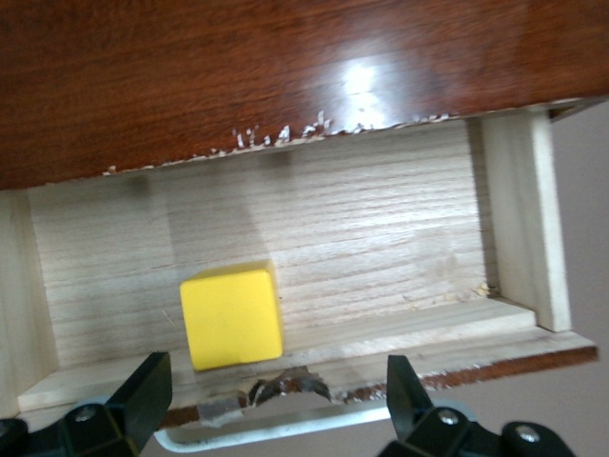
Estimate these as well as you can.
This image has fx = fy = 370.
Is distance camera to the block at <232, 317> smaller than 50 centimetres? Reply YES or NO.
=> YES.
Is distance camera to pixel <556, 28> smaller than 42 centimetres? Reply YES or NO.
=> YES.
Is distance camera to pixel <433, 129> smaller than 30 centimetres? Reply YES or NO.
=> YES.
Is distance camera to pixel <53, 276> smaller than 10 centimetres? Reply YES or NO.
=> NO.
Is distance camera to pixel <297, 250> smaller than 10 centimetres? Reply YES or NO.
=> NO.
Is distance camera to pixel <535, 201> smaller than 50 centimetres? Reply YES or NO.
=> YES.
